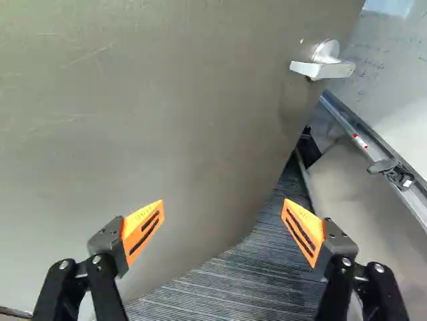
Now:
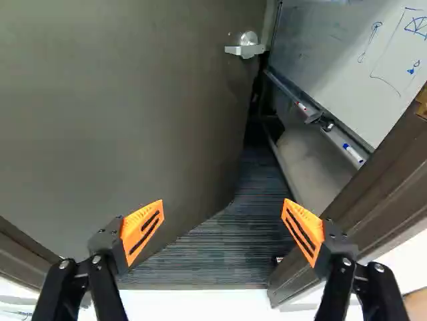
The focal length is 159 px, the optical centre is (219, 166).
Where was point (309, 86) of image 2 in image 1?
[375, 118]
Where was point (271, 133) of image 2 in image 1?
[303, 156]
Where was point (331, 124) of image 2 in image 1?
[409, 181]
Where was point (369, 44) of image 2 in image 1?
out of view
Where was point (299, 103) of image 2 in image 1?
[357, 136]
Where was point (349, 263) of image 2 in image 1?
on the gripper
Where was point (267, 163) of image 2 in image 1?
[295, 193]
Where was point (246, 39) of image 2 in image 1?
[324, 52]
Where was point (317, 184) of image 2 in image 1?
[361, 244]
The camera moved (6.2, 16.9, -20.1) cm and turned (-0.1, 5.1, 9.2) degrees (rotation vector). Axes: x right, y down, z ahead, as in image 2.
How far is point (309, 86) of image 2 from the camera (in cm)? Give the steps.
Same point in image 1: (375, 118)
Lens distortion: small
Corrected for the turn = (375, 118) rotated by (0.1, -5.1, -9.2) degrees = (341, 100)
Disparity in x = 341 - 309 = 32 px
Pixels from centre = 341 - 219 = 122 px
Depth = (focal length · move right - pixels from centre · move ahead) / disparity = (159 · 6.2 - 122 · (-20.1)) / 32 = (985.8 - (-2452.2)) / 32 = 3438 / 32 = 107.4 cm
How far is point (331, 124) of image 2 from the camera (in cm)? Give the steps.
Same point in image 1: (409, 181)
Lens distortion: too large to triangulate
Estimated depth ≈ 83.4 cm
